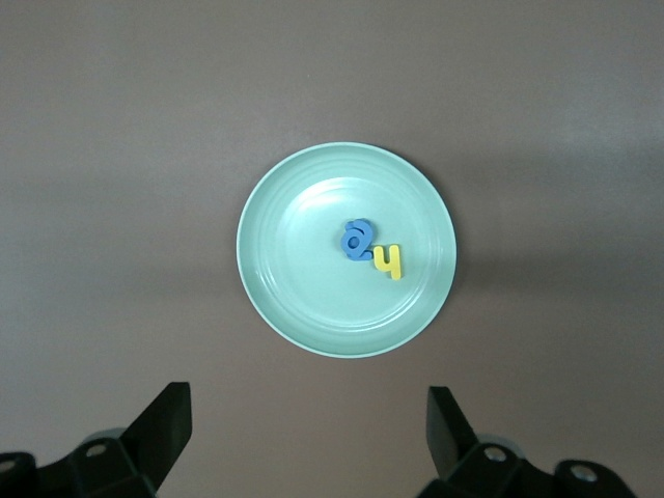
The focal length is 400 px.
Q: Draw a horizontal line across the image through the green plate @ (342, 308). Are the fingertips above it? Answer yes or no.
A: No.
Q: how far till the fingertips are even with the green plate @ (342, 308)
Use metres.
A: 0.228m.
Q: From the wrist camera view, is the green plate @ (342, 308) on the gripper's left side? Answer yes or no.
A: No.
